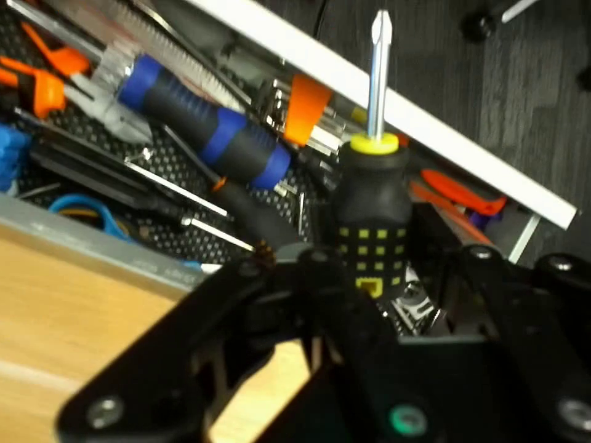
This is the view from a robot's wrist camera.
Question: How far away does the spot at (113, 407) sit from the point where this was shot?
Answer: 0.08 m

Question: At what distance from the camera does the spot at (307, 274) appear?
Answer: 0.11 m

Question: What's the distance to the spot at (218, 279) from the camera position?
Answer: 0.11 m

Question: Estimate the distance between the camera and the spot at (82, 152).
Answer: 0.34 m

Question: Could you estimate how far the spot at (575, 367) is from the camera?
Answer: 0.07 m

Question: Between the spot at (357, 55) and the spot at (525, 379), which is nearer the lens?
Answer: The spot at (525, 379)

